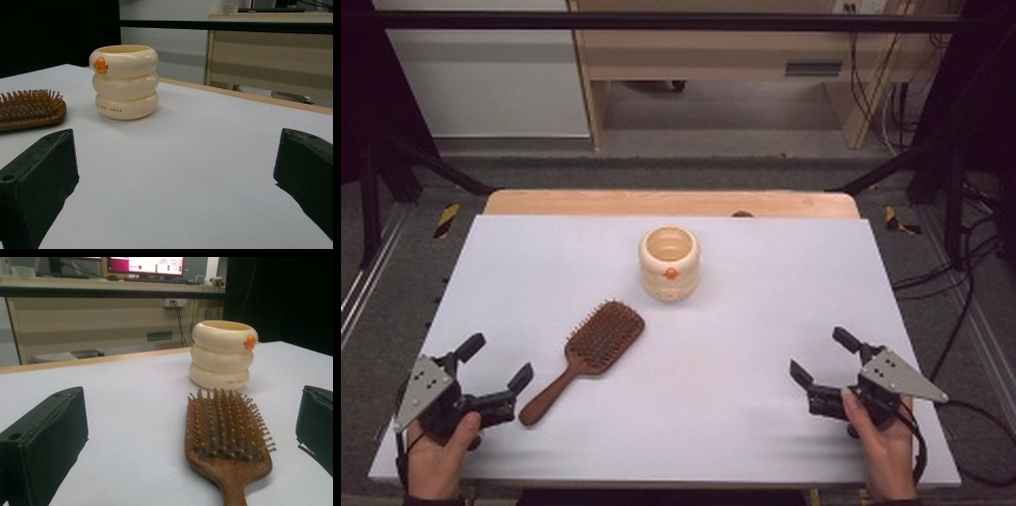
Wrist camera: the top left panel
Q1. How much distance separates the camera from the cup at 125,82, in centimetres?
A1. I'd estimate 31.9cm.

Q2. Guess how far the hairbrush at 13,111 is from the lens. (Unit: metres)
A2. The depth is 0.329m.

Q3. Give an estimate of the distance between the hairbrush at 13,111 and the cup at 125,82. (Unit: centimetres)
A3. I get 17.0cm.

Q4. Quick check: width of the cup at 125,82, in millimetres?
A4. I'd say 97mm.

